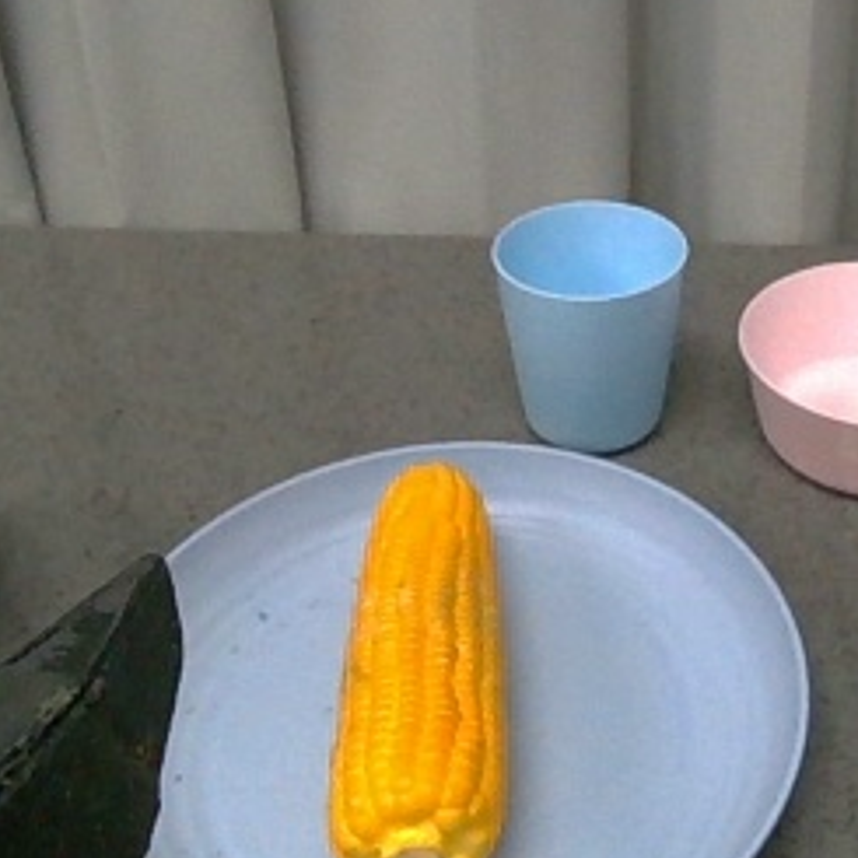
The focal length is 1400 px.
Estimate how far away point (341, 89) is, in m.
0.71
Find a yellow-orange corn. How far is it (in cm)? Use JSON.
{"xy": [418, 677], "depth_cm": 40.1}
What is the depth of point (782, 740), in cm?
41.5
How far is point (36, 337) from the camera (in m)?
0.65
